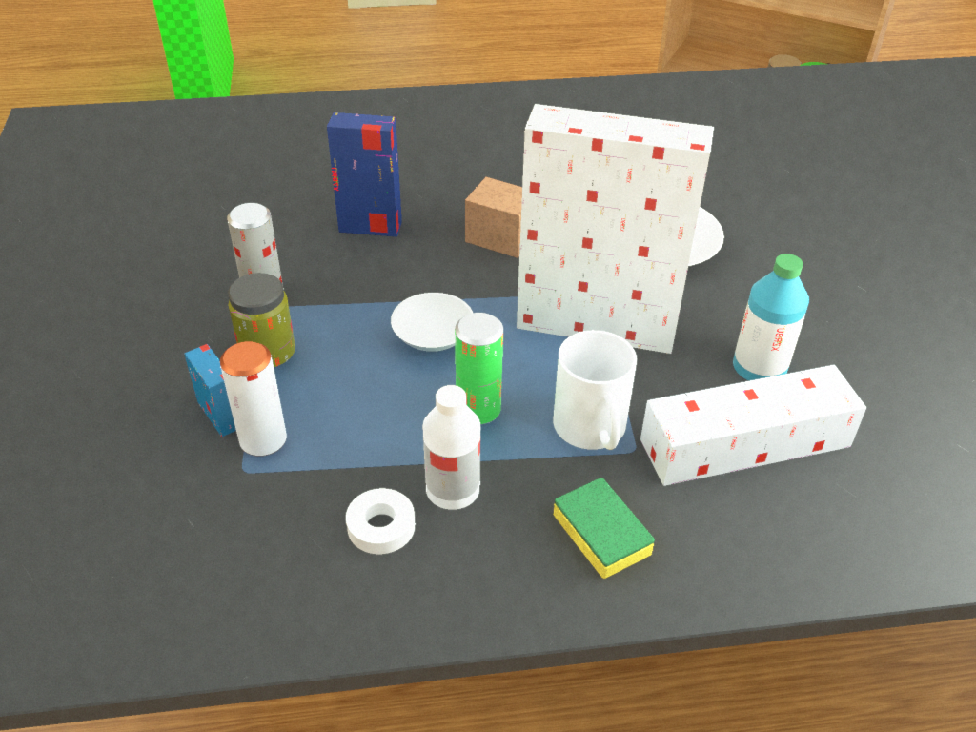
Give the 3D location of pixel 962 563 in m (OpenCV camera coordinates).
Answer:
(0.491, 0.205, 1.021)

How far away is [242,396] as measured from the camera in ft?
3.421

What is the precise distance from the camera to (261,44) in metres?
3.248

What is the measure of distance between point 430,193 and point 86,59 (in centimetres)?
217.5

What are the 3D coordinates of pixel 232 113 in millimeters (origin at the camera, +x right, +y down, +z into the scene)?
(-430, -424, 1656)

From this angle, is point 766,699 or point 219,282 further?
point 766,699

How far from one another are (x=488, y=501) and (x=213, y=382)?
33.0 centimetres

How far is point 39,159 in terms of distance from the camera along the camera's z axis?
154.9 centimetres

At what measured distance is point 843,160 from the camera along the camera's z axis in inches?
61.95

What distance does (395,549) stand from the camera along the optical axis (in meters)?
1.023

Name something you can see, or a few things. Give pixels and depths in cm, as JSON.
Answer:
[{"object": "box", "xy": [750, 424], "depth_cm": 106.8}]

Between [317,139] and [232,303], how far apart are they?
535mm

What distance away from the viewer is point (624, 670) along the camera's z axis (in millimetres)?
1641

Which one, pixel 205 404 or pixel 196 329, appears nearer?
pixel 205 404

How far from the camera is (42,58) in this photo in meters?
3.159

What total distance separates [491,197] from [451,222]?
0.102 metres

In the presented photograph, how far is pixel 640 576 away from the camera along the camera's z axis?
100.5cm

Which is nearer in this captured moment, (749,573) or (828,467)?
(749,573)
